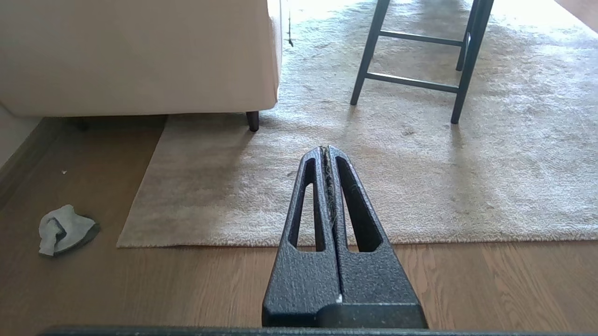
<question>Depth to the cloth @ (63, 229), please. (Unit: cm) Format: JSON</question>
<answer>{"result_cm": 79.2}</answer>
<question>Find the depth of the point at (168, 229). (Unit: cm) Format: JSON</question>
<answer>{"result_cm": 83.0}</answer>
<question>Let me know the depth of the point at (149, 210). (Unit: cm) Format: JSON</question>
<answer>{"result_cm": 87.3}</answer>
<question>the point at (392, 40) further from lens than the point at (32, 88)
Format: JSON</question>
<answer>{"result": true}</answer>
<question>Pick the nearer of the point at (247, 189) and the point at (103, 134). Format: JSON</question>
<answer>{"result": "point at (247, 189)"}</answer>
<question>Not the pixel distance, the real one: how far is the point at (103, 134) from the point at (32, 88)? (Unit: cm) Format: JSON</question>
<answer>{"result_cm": 25.7}</answer>
<question>Need depth of the point at (148, 154) from the camera. (Unit: cm) Format: JSON</question>
<answer>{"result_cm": 102.1}</answer>
